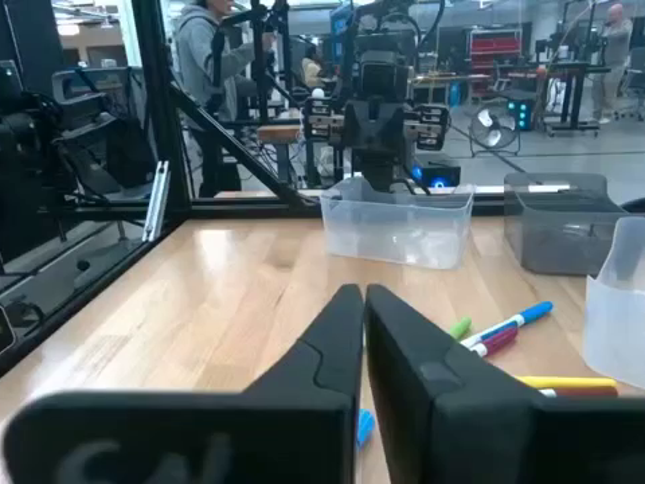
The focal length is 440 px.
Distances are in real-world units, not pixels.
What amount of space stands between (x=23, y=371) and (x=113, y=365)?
77mm

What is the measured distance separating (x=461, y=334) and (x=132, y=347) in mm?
293

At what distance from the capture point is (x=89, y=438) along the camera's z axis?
0.03m

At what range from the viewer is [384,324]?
8.4 cm

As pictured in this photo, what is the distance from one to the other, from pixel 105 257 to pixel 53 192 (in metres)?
0.50

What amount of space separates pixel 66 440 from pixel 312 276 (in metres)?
0.47

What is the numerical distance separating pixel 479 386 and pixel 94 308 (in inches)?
18.67

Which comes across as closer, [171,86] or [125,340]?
[125,340]

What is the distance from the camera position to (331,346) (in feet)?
0.24

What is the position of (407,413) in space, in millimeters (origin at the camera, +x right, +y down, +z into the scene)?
(14, 28, 72)

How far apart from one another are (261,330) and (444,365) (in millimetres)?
350

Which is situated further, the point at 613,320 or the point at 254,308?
the point at 254,308

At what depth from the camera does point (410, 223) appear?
0.55m

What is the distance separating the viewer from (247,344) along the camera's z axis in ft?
1.26

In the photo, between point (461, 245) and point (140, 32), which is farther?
point (140, 32)

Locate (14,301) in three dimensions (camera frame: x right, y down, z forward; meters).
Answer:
(-0.302, 0.059, 0.422)

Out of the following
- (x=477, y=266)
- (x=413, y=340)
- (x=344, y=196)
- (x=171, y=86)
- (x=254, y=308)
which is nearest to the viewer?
(x=413, y=340)

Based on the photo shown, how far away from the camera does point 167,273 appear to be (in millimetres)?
523

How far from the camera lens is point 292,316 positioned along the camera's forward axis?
42.1 cm

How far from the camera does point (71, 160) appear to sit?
3.179 feet

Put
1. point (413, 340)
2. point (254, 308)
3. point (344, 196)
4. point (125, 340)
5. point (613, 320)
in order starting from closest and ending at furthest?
point (413, 340)
point (613, 320)
point (125, 340)
point (254, 308)
point (344, 196)

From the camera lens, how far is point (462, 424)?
52mm

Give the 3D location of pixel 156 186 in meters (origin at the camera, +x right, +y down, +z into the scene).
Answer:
(-0.269, -0.091, 0.705)
